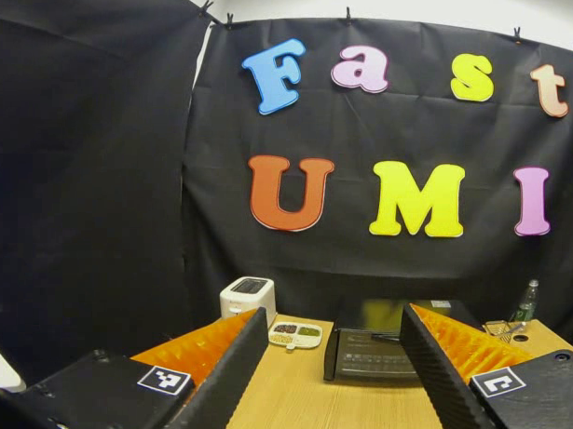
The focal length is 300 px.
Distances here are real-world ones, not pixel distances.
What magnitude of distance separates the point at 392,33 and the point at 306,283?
1150mm

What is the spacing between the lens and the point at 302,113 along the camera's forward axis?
1001mm

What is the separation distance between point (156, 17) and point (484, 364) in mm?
1261

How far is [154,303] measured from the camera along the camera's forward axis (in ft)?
3.123

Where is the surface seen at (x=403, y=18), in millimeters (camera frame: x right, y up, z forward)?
(494, 1018, 997)

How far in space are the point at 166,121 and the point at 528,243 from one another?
1403mm

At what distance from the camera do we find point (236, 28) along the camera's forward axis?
3.361 ft

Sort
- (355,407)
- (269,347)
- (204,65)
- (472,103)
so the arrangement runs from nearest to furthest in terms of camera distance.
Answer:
(355,407), (269,347), (472,103), (204,65)

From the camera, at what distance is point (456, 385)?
6.7 cm

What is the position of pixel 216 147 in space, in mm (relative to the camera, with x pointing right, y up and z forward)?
(-267, 273, 1061)

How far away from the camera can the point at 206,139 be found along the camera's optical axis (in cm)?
106.3

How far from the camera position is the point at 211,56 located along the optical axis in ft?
3.427

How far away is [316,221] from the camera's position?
3.356 ft

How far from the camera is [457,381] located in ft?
0.228

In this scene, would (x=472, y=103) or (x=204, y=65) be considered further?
(x=204, y=65)

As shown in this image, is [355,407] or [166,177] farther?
[166,177]

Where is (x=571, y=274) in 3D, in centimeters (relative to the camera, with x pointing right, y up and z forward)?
(104.5, -31.7, 71.6)

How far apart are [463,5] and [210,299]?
2055mm

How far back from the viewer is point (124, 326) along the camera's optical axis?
2.719ft

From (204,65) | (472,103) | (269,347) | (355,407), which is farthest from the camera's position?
(204,65)

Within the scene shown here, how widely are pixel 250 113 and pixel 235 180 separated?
284mm

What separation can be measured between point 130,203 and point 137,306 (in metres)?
0.391
